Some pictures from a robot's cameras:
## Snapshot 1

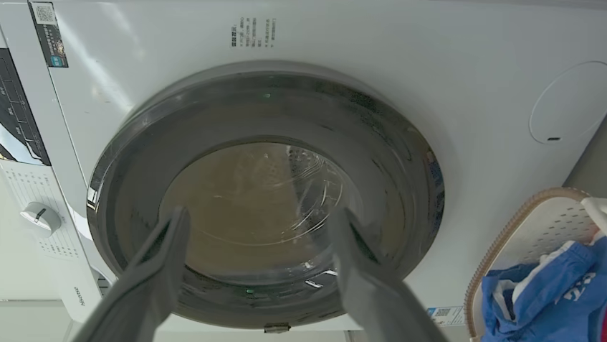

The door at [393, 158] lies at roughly 43.9 centimetres from the camera.
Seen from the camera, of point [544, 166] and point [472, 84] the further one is point [544, 166].
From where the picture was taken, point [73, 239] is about 50.3 centimetres away.
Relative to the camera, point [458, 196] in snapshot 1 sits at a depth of 55.2 centimetres.
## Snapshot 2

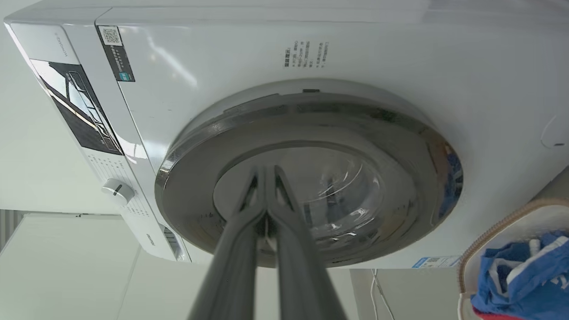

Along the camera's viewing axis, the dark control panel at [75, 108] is 33.3 centimetres out.
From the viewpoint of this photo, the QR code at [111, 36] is 26.0 centimetres away.
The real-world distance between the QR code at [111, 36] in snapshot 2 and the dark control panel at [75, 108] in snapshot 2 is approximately 14.3 centimetres.
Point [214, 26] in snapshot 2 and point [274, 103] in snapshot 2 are 9.9 centimetres apart.
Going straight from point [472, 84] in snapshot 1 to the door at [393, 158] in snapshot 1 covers 12.8 centimetres.
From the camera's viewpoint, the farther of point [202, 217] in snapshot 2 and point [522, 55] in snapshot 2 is point [202, 217] in snapshot 2.
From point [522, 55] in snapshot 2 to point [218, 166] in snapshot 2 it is 39.4 centimetres.
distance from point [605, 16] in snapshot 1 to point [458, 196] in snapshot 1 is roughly 26.2 centimetres
